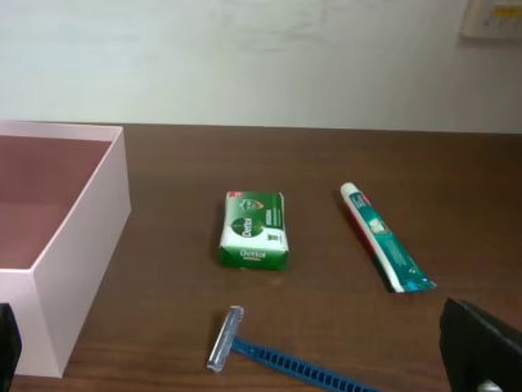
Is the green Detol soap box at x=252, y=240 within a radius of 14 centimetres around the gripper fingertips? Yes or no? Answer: no
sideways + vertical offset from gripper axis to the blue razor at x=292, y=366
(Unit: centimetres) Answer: 4.7 centimetres to the right, 15.7 centimetres down
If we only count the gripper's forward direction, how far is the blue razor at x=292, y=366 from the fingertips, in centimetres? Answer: 12.3 centimetres
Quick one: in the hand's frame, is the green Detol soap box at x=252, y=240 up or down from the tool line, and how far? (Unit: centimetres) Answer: 12.4 centimetres down
